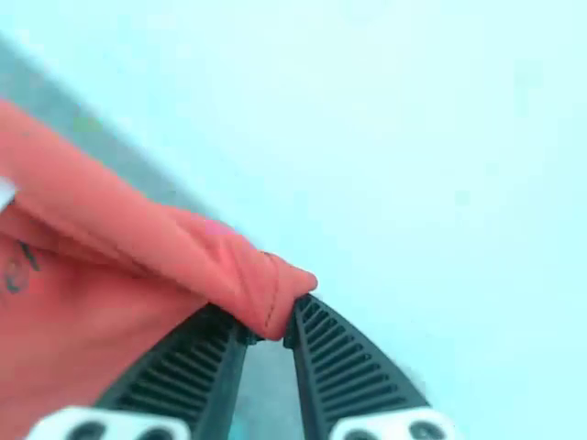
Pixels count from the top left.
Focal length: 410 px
In the depth comparison of the point at column 410, row 108 and the point at column 282, row 218, the closer one is the point at column 410, row 108.
Between the point at column 352, row 203 and the point at column 407, row 119, the distance is 12.7 cm.
Relative to the camera, the point at column 64, row 125 sits at a depth of 48.2 cm.
Looking through the camera, the point at column 352, row 203 is about 53.5 cm away.
Measured from the camera, the point at column 149, row 116 is 52.1 cm away.
Looking through the camera, the point at column 264, row 178 is about 54.3 cm away.
A straight line from the point at column 264, row 178 to the point at column 410, row 108 would be 20.1 cm long.
